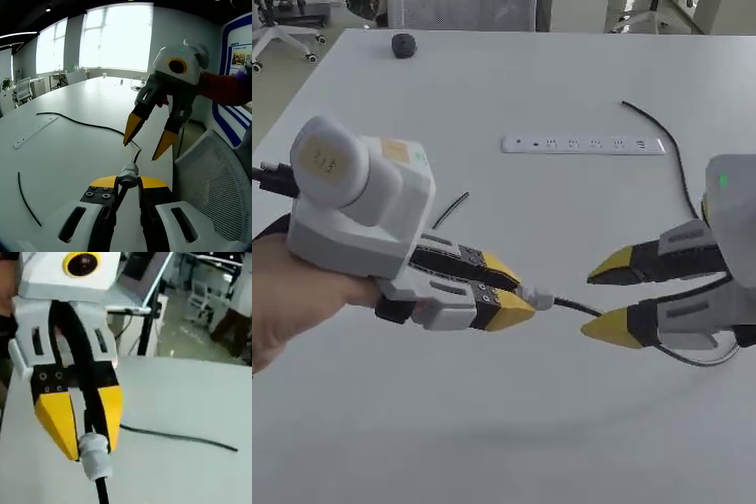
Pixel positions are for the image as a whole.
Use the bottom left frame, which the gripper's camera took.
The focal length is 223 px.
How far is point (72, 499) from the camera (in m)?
0.279
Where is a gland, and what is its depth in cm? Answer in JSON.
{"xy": [96, 450], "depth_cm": 14.2}
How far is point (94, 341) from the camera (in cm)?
17.8
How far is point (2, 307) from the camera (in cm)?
20.1
